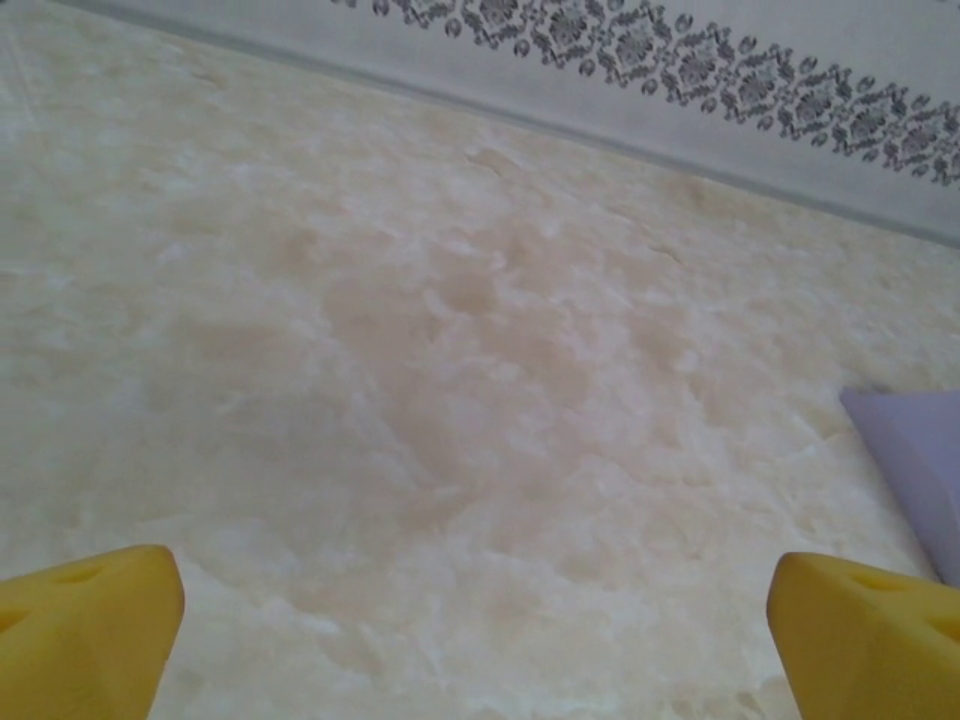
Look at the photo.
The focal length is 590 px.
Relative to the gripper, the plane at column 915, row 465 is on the right.
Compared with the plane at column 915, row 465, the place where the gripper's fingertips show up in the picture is lower.
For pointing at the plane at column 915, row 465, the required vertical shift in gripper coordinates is down.
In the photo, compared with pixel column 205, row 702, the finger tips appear higher.
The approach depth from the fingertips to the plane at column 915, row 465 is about 24.1 centimeters.
